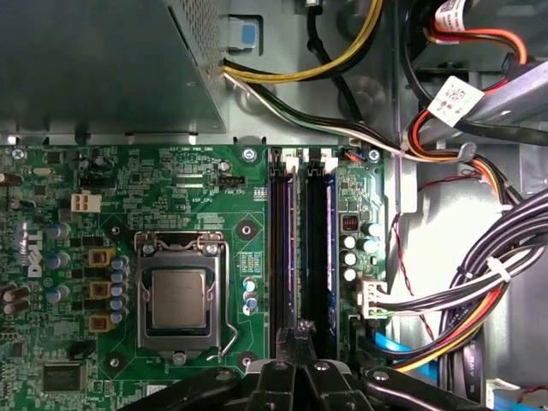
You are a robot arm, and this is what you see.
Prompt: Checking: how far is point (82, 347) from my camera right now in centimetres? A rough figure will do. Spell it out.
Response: Nineteen centimetres.

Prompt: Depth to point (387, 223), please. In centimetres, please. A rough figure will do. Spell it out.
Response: Twenty-one centimetres.

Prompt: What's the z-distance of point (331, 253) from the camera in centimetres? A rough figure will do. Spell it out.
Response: Seventeen centimetres.

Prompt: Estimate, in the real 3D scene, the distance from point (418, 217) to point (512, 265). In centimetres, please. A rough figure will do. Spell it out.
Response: Seven centimetres.

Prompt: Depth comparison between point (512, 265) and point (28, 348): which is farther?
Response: Point (28, 348).

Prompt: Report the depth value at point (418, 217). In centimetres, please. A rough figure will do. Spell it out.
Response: Twenty-one centimetres.

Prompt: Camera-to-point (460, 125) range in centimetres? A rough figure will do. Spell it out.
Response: Fourteen centimetres.

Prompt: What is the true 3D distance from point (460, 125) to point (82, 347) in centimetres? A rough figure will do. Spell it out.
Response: Twenty-two centimetres.

